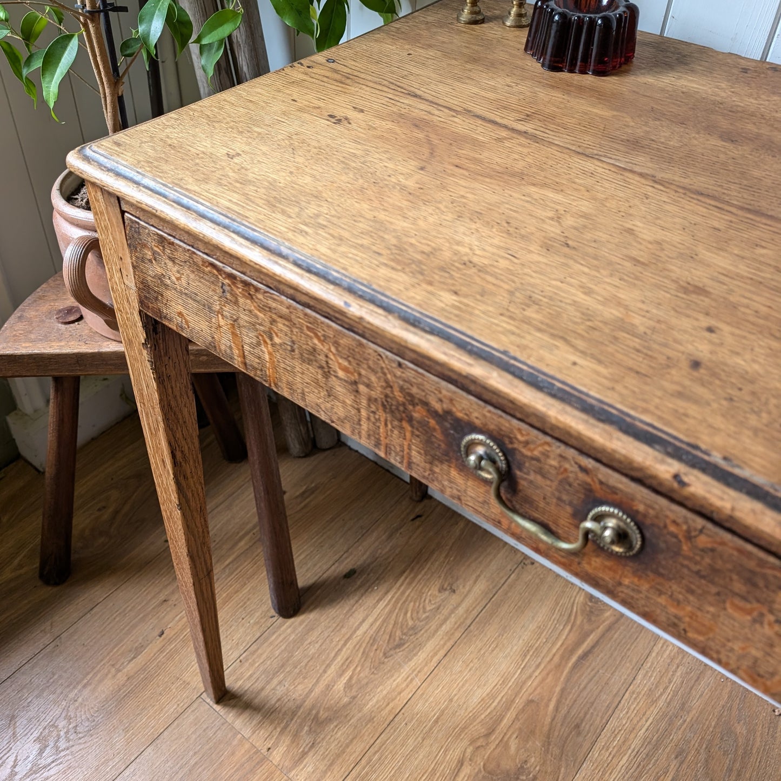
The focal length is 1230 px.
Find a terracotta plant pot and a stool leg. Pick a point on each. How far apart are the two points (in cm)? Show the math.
Terracotta plant pot: at (83, 258), depth ~ 128.5 cm
Stool leg: at (269, 497), depth ~ 148.1 cm
Difference across the image ~ 31.9 cm
Depth difference = 148.1 - 128.5 = 19.6 cm
Distance = sqrt(difference across the image**2 + depth difference**2) = sqrt(31.9**2 + 19.6**2) = 37.4 cm
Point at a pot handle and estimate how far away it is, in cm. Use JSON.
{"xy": [80, 276], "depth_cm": 129.3}
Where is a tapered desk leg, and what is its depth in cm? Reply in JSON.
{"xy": [167, 439], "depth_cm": 121.9}
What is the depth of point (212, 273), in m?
1.040
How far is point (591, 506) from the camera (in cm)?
91.8
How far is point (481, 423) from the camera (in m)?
0.940
